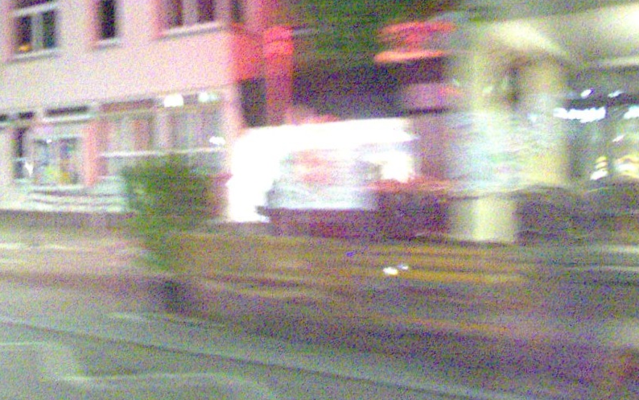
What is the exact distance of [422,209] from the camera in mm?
11921

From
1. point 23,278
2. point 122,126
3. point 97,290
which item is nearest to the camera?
point 97,290

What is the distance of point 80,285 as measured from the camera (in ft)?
34.7

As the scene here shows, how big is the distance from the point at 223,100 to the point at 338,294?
16.2m

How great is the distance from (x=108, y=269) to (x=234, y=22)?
42.4 feet

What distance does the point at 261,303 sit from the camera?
9.25 m

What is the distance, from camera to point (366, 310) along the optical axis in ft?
29.0

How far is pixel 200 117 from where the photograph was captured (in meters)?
23.6

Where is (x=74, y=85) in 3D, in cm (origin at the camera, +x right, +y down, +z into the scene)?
(-787, -360, 2492)

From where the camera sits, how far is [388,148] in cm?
2700

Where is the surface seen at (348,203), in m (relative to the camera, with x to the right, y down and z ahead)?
(0.37, 0.04, 12.07)

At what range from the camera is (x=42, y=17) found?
84.8ft

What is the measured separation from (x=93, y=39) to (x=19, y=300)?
17.0 m

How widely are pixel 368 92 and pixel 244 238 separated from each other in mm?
13950

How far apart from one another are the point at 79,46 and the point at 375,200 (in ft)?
50.8

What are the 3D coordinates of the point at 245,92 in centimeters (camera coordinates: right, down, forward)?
(-209, -292, 2243)

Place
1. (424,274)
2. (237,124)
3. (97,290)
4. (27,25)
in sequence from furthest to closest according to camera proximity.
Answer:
(27,25), (237,124), (97,290), (424,274)

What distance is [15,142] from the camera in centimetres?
2668

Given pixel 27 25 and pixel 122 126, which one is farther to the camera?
pixel 27 25

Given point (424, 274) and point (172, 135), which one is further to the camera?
point (172, 135)

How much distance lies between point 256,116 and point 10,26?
1048cm

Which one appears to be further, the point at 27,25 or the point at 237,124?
the point at 27,25

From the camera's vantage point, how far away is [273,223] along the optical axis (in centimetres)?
1272
